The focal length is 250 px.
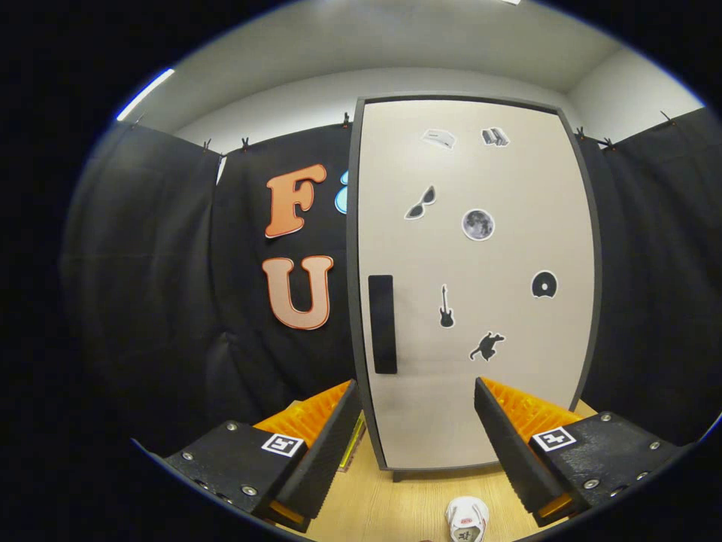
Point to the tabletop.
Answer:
(391, 504)

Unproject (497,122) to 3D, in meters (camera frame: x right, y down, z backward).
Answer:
(0.193, -0.273, -0.272)

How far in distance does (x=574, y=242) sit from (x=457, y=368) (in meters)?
0.27

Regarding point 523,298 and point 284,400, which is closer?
point 523,298

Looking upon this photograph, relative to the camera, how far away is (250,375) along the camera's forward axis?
992 millimetres

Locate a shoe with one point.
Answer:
[466,519]

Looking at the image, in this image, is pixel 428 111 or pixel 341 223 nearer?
pixel 428 111

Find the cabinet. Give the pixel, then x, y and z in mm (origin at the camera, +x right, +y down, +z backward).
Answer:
[474,301], at (143, 45, -288)

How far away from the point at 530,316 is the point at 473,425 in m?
0.22

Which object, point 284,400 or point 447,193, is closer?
point 447,193

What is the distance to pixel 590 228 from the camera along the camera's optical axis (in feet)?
0.77

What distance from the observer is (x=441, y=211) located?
0.30 metres

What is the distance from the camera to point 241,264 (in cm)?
102.3

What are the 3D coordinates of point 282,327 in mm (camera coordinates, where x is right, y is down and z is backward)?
(-340, 265, -982)

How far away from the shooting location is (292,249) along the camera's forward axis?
0.96 metres

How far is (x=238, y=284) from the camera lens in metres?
1.03

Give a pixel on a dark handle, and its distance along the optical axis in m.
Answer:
[382,324], 0.299 m

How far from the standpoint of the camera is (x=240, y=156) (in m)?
1.06

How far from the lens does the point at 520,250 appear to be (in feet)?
0.89

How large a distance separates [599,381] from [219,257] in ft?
6.20

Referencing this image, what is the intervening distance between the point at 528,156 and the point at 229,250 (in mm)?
1153
